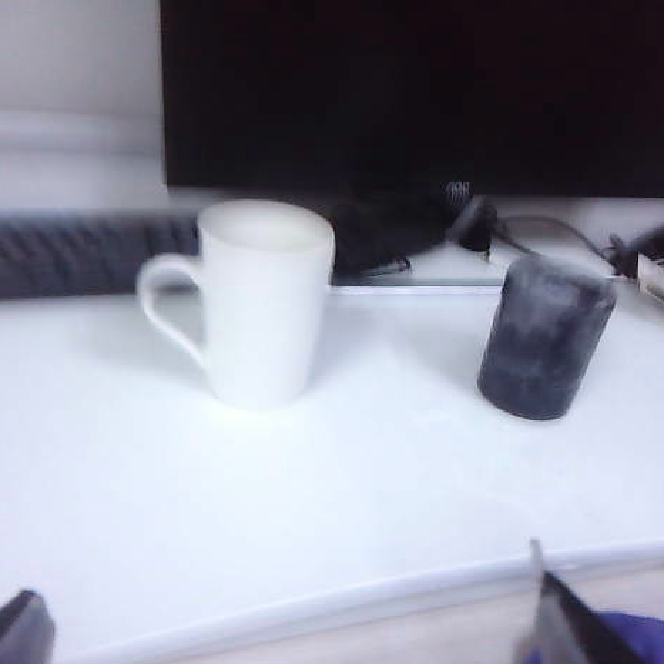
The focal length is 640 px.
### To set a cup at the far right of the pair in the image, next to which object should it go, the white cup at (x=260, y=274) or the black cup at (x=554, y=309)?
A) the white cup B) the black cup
B)

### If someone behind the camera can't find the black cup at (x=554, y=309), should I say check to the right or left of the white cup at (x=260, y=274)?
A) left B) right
B)

